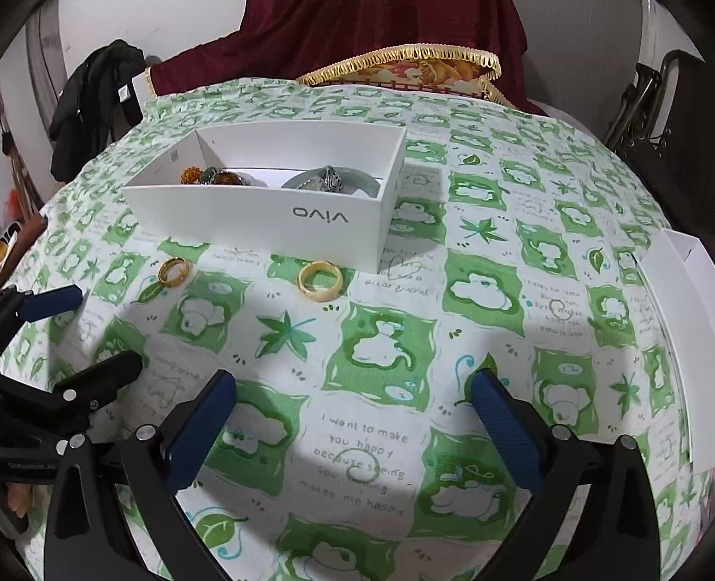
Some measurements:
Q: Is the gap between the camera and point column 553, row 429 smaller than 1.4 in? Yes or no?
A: no
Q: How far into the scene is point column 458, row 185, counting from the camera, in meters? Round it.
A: approximately 0.19 m
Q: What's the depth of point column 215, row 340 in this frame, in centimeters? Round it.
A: approximately 12 cm
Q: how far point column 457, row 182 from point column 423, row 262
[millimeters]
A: approximately 92 mm
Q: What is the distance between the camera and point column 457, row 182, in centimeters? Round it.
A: approximately 20 cm
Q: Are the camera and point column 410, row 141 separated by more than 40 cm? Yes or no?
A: no
